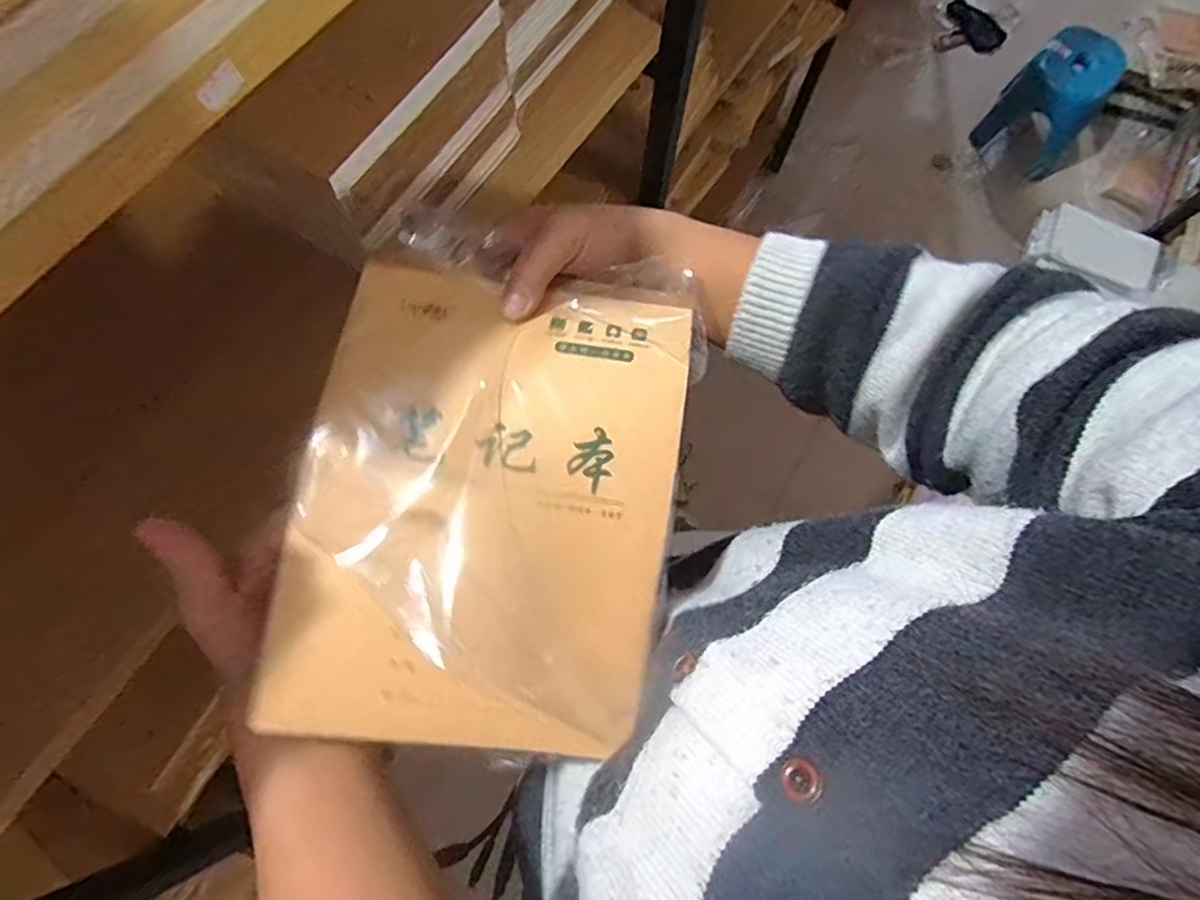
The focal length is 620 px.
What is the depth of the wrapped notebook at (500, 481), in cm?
32.1
